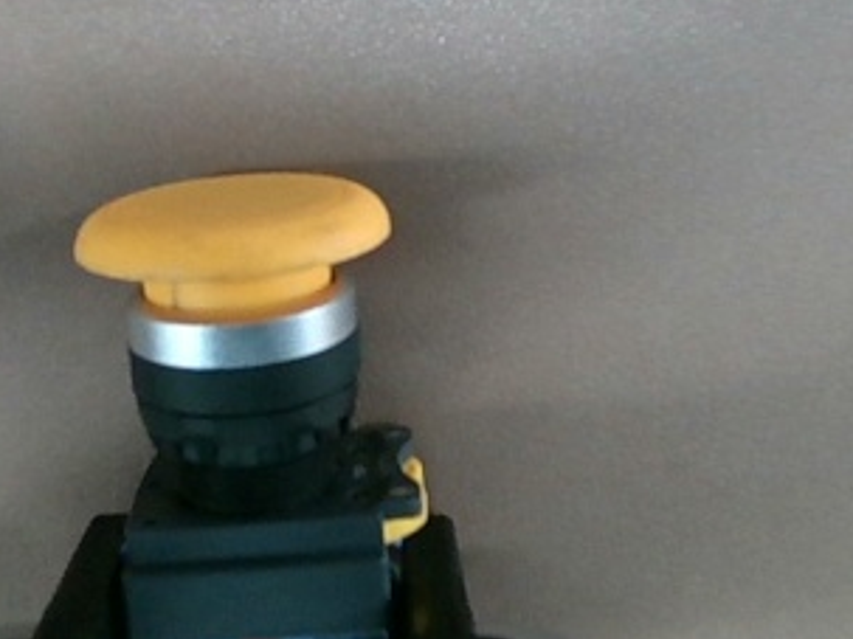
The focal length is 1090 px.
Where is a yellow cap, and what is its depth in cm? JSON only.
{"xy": [251, 243], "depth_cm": 13.2}
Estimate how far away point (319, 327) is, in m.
0.14
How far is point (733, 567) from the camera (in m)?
0.16
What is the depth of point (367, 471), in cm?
14.4
